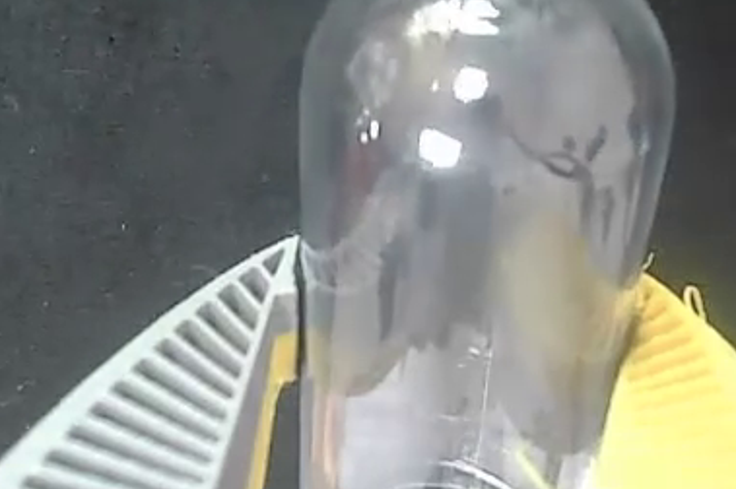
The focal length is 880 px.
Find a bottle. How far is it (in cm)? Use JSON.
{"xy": [486, 92], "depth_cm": 9.0}
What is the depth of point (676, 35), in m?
0.187
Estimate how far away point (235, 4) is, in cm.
19.1
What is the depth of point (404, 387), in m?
0.101
